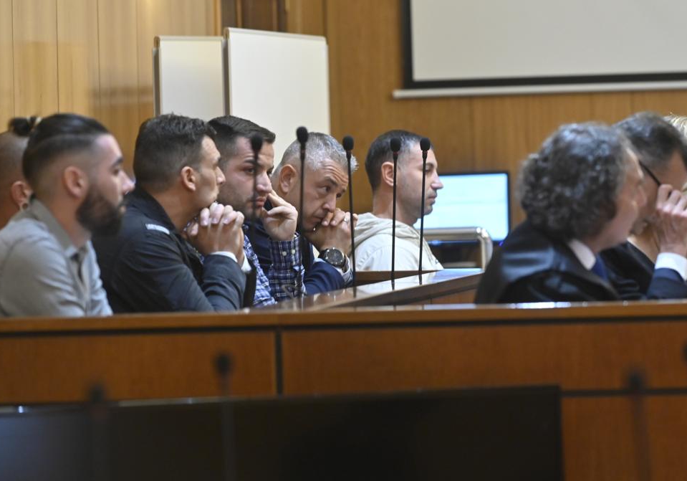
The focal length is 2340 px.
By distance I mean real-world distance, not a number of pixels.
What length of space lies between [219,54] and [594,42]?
364 centimetres

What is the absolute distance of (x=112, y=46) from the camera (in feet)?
38.0

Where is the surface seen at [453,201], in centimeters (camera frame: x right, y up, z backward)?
(67, 24, -1424)

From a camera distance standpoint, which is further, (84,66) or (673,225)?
(84,66)

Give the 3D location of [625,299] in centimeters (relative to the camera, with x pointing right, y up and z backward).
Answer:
(68, -14, -564)

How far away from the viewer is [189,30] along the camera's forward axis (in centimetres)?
1308

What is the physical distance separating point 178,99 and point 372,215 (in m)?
3.05

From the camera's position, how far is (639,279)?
19.8 ft

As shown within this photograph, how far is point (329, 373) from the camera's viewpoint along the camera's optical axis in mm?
4287

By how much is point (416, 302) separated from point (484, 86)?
9230mm

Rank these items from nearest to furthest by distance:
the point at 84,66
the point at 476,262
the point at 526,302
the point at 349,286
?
the point at 526,302 → the point at 349,286 → the point at 84,66 → the point at 476,262

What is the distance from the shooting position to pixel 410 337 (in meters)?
4.25

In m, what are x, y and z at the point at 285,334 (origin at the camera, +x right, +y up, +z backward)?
(-0.11, -0.17, -4.32)

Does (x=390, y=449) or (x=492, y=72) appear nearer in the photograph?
(x=390, y=449)

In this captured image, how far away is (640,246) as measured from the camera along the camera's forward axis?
253 inches

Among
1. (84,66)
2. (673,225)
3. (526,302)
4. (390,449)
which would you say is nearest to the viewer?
(390,449)

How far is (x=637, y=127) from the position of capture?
19.8 ft

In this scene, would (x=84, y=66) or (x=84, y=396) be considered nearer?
(x=84, y=396)

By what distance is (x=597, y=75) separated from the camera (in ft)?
49.2

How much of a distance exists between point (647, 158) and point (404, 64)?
31.1ft

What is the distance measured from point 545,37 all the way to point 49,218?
34.8 feet

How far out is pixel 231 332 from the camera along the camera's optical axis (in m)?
4.32

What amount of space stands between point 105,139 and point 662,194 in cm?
166
